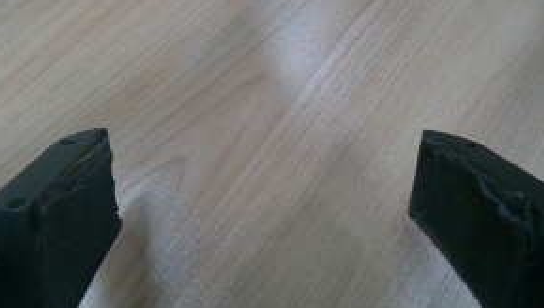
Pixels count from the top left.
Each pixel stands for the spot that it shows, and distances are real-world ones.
What's the straight distance from the point at (509, 201) over to the point at (225, 212)? Reply in plain English.
Answer:
The point at (509, 201) and the point at (225, 212) are 6.9cm apart.
The point at (163, 53) and the point at (272, 171): distance? Reply in plain English.
Answer:
The point at (163, 53) and the point at (272, 171) sit about 5.5cm from each other.
Q: distance between the point at (427, 271) and the point at (289, 193)? Reply in plain English.
Answer:
The estimated distance from the point at (289, 193) to the point at (427, 271) is 4.4cm.
I want to know how far the point at (509, 201) is from the camera. Reply in plain English.
Answer:
From the viewpoint of this photo, the point at (509, 201) is 7.5cm away.
